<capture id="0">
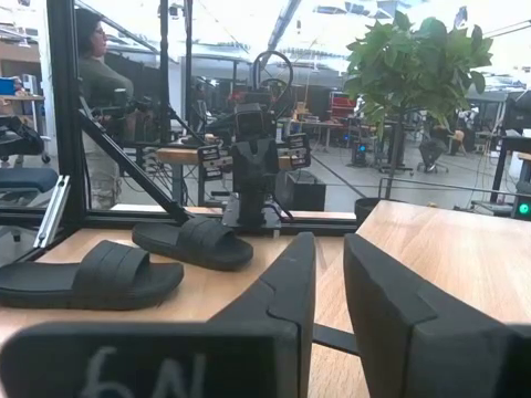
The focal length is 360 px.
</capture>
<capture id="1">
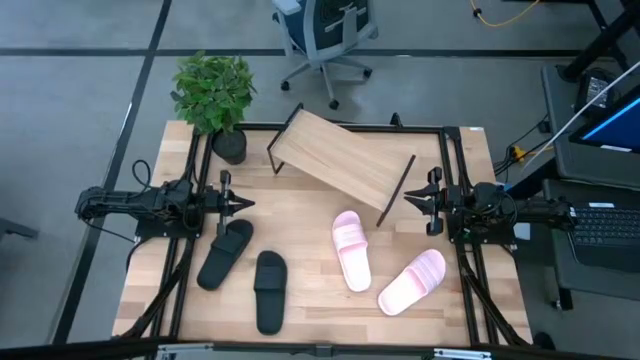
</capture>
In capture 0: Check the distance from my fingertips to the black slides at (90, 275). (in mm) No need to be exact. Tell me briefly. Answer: Around 438 millimeters to the black slides at (90, 275).
